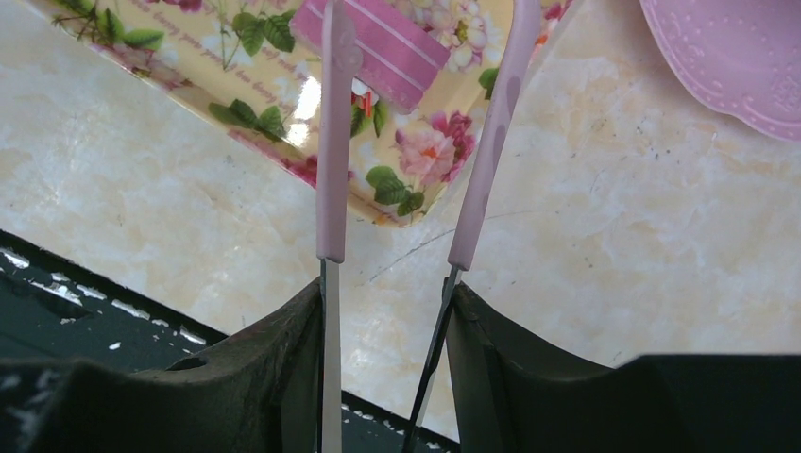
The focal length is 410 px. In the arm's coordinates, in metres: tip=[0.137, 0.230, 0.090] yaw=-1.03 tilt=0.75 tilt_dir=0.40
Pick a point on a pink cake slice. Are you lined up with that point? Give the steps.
Pink cake slice: at (378, 42)
Where the gripper would land if lowered vertically: (373, 247)
Gap right in the image ≈ -0.001 m
Gap up in the image ≈ 0.097 m
Image right, in the arm's axes = (cos(yaw), sin(yaw)) = (cos(-1.03), sin(-1.03)) = (0.515, -0.857)
Image up, in the arm's axes = (-sin(yaw), cos(yaw)) = (0.857, 0.515)
Move = gap right × image right + gap up × image up = -0.001 × (0.515, -0.857) + 0.097 × (0.857, 0.515) = (0.083, 0.051) m
Goal = tip + move = (0.137, 0.230) + (0.083, 0.051) = (0.220, 0.281) m
Distance to move = √(0.083² + 0.051²) = 0.097 m
Lined up (within 0.02 m)? 0.097 ≥ 0.02, so no
